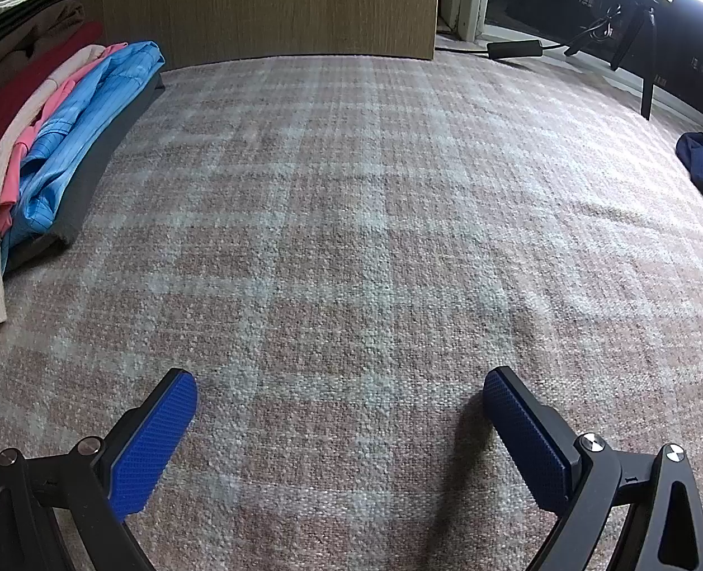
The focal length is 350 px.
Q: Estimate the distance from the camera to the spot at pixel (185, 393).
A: That's 10.1 centimetres.
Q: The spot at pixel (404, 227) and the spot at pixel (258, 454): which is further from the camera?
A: That's the spot at pixel (404, 227).
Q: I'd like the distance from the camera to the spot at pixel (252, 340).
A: About 12.7 centimetres.
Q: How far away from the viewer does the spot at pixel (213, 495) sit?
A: About 9.3 centimetres.
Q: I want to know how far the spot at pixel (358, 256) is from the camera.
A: 15.0 centimetres from the camera.
